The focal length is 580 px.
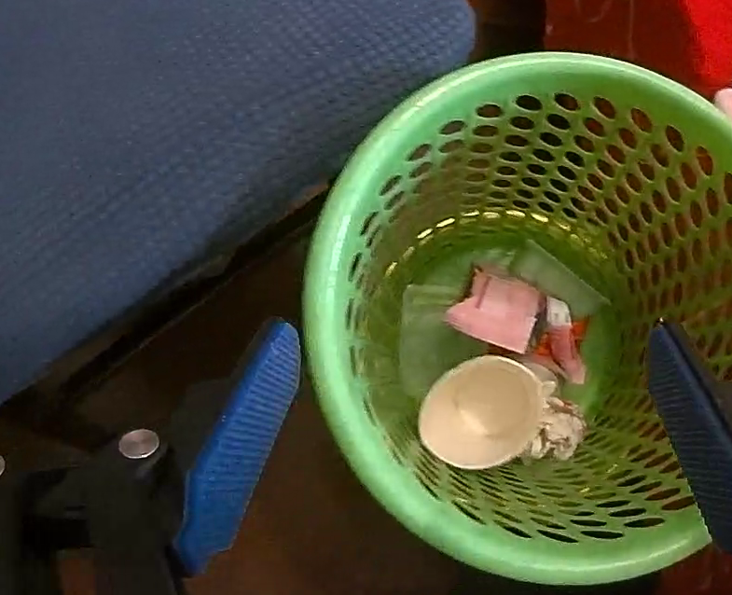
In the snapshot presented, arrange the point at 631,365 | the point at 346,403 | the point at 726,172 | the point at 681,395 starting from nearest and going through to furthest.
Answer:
the point at 681,395 < the point at 346,403 < the point at 726,172 < the point at 631,365

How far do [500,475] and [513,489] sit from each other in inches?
1.42

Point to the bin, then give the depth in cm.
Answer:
[560, 549], 23.9 cm

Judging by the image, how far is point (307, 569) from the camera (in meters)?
0.63

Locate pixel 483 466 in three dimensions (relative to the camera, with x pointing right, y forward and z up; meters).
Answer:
(0.075, 0.375, -0.117)

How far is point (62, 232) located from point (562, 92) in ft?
0.91

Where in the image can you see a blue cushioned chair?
(75, 98)

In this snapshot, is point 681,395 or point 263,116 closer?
point 681,395

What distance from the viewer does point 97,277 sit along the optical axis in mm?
269

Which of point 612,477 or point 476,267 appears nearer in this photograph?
point 612,477

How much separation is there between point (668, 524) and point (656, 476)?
0.07 m

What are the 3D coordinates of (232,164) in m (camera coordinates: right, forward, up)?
(-0.069, 0.283, 0.065)

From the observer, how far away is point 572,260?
475mm

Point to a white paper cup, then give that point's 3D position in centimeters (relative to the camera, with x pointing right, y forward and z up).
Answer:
(477, 409), at (7.5, 39.3, -8.0)

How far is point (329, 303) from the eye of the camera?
254 millimetres

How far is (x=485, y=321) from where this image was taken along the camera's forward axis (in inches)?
15.36

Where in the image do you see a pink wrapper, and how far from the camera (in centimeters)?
[490, 311], 39.1 centimeters

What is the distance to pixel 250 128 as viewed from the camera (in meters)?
0.29

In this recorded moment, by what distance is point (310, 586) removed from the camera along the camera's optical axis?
62.3 cm

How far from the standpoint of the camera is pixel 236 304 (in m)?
0.59

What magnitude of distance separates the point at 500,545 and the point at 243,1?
1.052 ft
